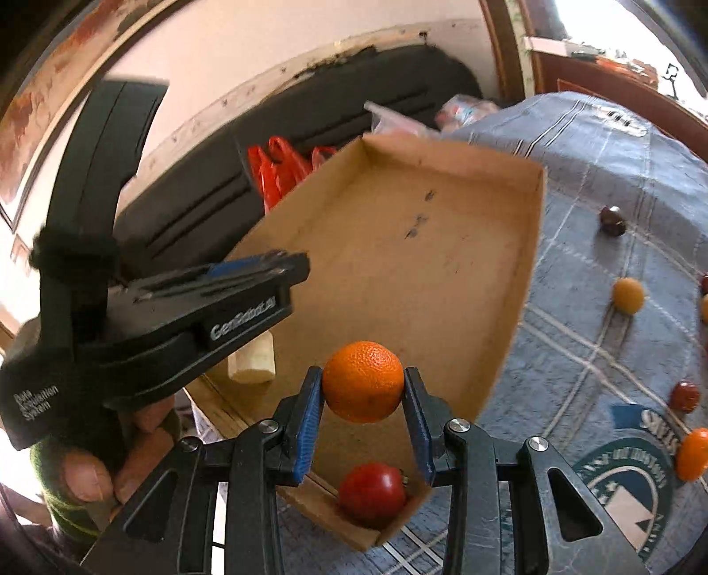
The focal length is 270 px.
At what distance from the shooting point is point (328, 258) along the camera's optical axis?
0.222 meters

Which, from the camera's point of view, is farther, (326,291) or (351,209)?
(351,209)

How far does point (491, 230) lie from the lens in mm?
194

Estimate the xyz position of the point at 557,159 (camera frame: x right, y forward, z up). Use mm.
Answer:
(212, 205, 156)

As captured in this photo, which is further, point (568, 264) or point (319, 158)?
point (319, 158)

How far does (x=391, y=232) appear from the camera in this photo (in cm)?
22.0

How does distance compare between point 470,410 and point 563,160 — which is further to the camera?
point 563,160

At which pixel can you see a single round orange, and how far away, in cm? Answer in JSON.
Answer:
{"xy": [363, 381], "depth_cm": 10.3}

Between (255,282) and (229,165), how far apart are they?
1.061m

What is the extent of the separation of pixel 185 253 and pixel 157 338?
121.5 cm

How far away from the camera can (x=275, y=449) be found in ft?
0.235

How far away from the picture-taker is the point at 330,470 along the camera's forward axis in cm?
13.4

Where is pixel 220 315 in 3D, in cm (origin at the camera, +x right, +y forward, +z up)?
(-4.2, 7.3, -0.3)

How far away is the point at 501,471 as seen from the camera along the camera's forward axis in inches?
2.45

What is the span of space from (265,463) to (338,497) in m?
0.072

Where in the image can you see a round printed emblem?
(637,482)

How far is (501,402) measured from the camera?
0.431 ft

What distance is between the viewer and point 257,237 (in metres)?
0.221

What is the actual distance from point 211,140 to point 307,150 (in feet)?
1.351
